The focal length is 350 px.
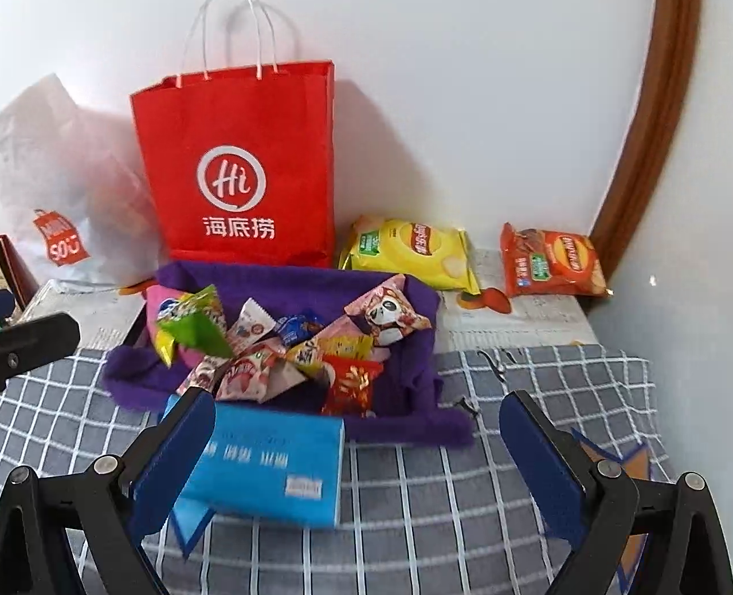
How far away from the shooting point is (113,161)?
14.02 inches

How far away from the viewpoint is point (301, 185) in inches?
14.40

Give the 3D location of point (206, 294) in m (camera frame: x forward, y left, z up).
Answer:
(0.321, 0.156, 0.002)

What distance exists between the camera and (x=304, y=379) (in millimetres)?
333

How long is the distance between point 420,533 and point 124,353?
1.122 ft

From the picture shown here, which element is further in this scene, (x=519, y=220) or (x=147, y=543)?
(x=519, y=220)

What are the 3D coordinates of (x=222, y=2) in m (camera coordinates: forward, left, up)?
(0.287, 0.171, 0.356)

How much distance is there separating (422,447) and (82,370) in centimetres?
39.5

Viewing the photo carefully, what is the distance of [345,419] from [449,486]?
4.49 inches

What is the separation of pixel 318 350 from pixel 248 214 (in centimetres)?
18.5

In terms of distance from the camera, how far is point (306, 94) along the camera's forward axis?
0.958 ft

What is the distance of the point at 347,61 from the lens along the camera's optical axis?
0.36 meters

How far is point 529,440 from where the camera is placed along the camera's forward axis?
0.09 meters

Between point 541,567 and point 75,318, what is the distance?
63.1 cm

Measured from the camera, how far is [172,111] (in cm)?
29.7

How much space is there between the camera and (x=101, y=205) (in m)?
0.34

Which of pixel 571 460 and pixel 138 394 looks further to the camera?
pixel 138 394

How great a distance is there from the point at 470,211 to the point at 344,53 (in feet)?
0.97

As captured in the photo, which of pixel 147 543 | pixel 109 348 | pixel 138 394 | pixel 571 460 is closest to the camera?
pixel 571 460

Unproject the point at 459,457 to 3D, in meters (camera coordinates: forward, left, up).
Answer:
(0.301, -0.088, -0.151)

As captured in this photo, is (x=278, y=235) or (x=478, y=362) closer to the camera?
(x=478, y=362)

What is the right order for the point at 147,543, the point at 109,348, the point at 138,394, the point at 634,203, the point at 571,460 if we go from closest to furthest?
1. the point at 571,460
2. the point at 147,543
3. the point at 138,394
4. the point at 109,348
5. the point at 634,203

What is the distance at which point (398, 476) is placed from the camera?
0.943 ft
